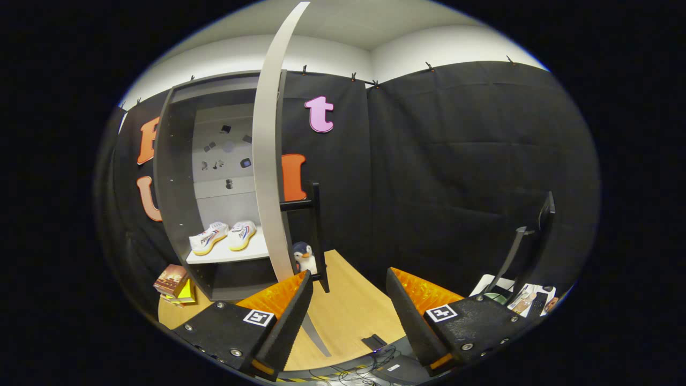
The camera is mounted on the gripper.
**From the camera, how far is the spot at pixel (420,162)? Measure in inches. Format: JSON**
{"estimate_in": 35.0}

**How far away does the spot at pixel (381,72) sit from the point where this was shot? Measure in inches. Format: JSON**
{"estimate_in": 40.5}

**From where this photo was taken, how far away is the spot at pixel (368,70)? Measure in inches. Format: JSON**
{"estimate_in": 42.1}

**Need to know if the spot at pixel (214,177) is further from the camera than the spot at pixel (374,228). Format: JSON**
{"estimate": false}

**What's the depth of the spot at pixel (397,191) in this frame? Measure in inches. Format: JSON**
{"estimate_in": 41.4}

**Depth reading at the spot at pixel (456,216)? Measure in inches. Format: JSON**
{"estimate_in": 30.0}

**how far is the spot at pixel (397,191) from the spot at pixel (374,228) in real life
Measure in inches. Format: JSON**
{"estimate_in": 15.0}

